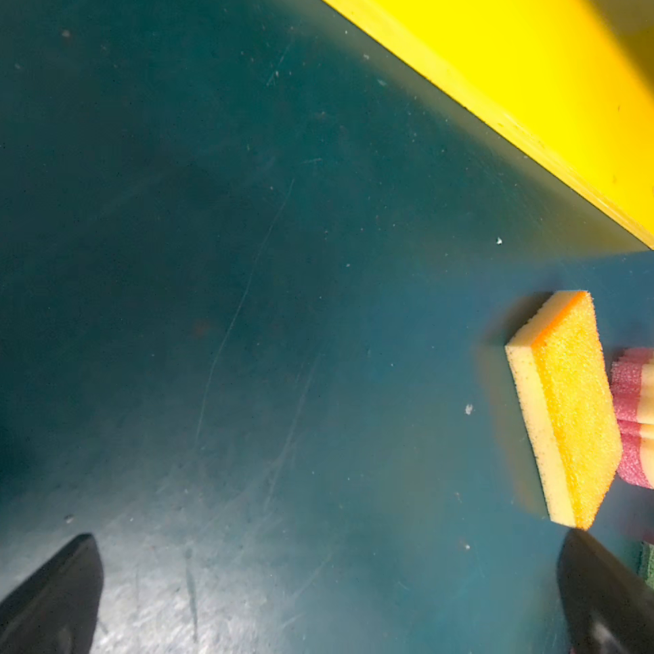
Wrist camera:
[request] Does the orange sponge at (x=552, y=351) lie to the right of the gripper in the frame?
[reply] Yes
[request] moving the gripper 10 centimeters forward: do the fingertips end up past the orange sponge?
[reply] No
